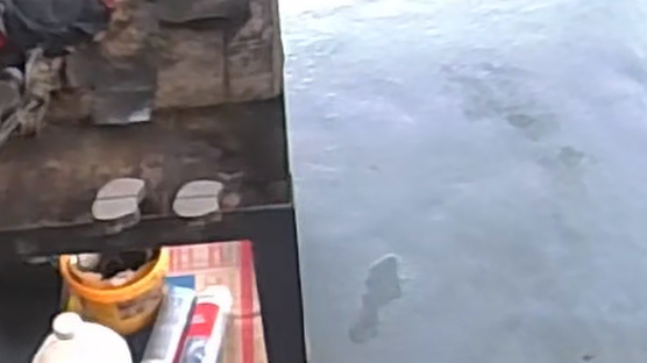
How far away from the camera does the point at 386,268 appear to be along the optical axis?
1.758 m

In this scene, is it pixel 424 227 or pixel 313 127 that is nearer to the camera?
pixel 424 227

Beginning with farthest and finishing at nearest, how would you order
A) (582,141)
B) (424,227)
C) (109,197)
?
(582,141) → (424,227) → (109,197)

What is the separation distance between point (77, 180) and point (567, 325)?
3.549 feet

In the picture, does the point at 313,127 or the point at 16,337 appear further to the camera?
the point at 313,127

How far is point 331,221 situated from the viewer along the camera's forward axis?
1769 millimetres

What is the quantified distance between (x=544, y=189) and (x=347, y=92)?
1.771ft

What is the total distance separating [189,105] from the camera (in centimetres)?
102.4

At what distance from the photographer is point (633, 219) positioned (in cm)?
190.4

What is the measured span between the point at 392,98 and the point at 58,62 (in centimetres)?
112.8

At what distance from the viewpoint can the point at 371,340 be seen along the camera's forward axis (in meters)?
1.694

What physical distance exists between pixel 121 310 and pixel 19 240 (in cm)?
70.2

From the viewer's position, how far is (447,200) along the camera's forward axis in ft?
6.069

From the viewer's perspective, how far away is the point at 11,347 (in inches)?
62.11

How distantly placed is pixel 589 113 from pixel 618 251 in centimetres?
40.2

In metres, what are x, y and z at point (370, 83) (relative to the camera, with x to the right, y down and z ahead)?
(0.114, -0.238, 2.126)

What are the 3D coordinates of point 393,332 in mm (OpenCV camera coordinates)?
(136, 290, 1701)

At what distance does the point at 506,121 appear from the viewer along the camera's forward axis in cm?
203.7

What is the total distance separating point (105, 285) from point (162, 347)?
145mm

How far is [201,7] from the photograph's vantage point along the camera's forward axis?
3.747 ft

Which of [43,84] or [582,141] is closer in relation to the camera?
[43,84]

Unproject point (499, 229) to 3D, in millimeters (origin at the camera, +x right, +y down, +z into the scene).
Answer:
(371, 102, 1841)

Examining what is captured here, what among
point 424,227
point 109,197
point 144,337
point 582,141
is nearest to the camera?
point 109,197
